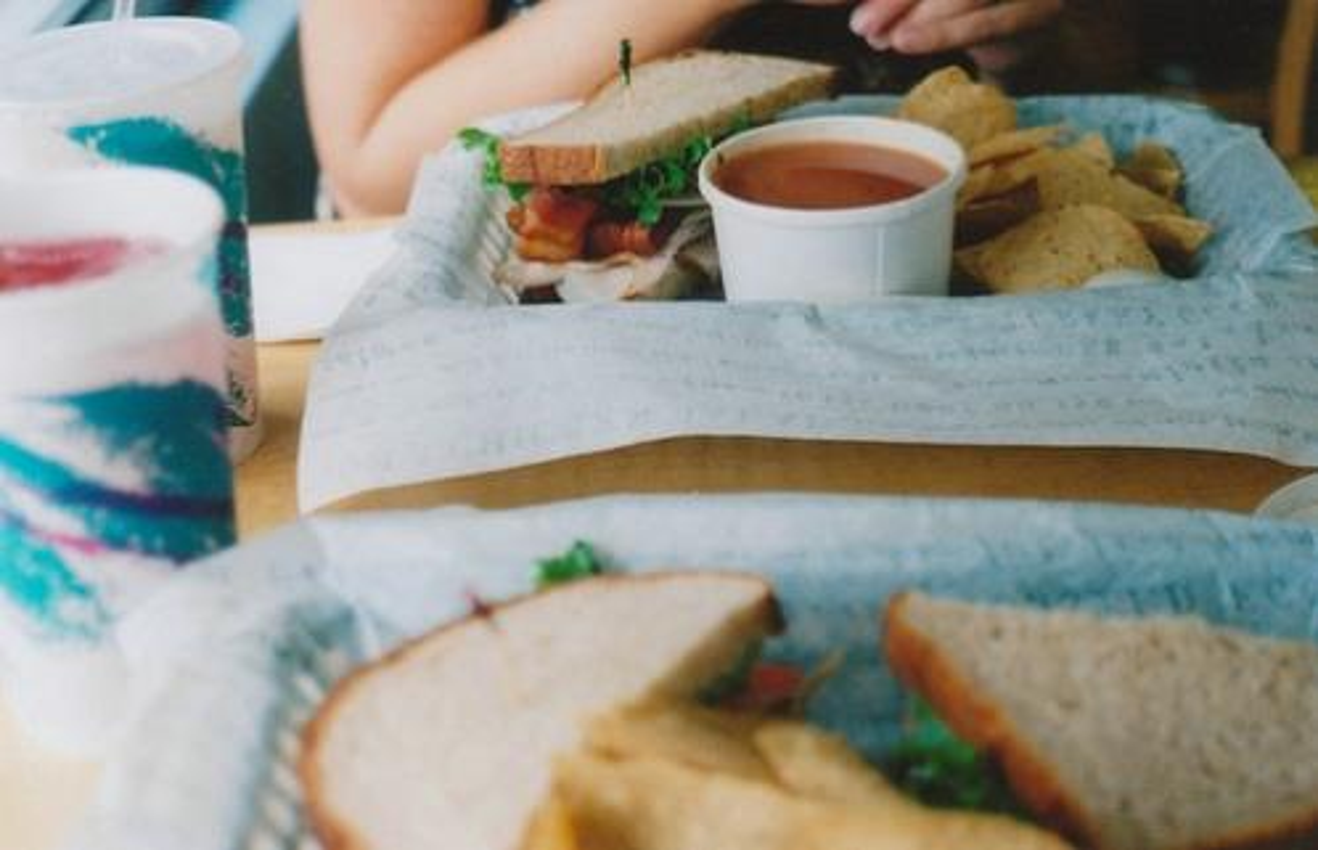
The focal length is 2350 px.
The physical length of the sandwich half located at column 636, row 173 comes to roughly 125 mm.
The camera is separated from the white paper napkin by 816 mm.
